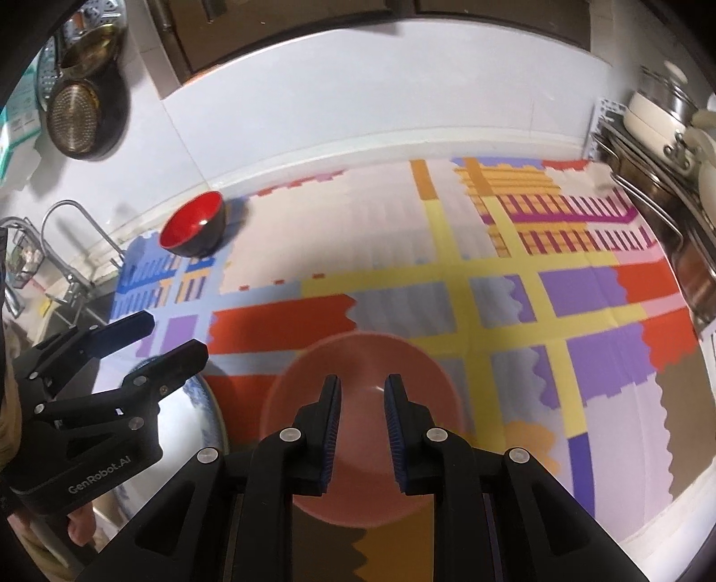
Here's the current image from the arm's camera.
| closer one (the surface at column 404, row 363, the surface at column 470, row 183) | The surface at column 404, row 363. |
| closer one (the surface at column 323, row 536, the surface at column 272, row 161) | The surface at column 323, row 536. |
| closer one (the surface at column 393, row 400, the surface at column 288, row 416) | The surface at column 393, row 400. |
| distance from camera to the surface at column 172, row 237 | 34.8 cm. |
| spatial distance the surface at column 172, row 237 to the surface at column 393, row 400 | 42.4 cm. |
